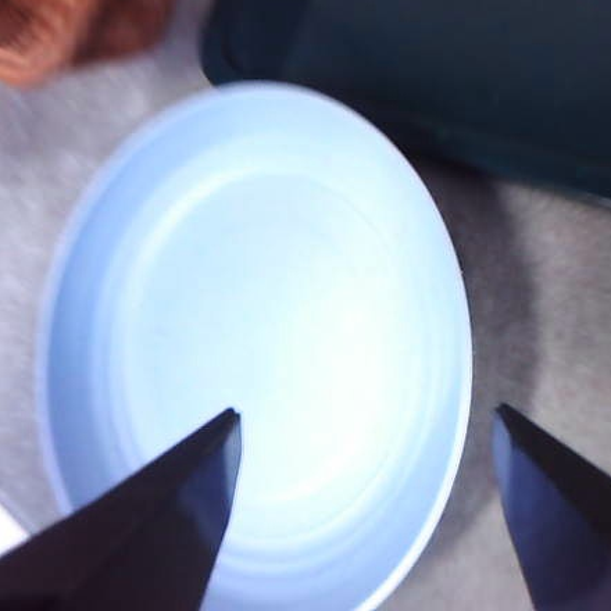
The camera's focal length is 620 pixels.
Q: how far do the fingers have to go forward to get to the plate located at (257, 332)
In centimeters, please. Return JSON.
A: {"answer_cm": 11.6}
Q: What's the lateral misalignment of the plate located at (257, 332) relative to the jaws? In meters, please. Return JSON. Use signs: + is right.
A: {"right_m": -0.043}
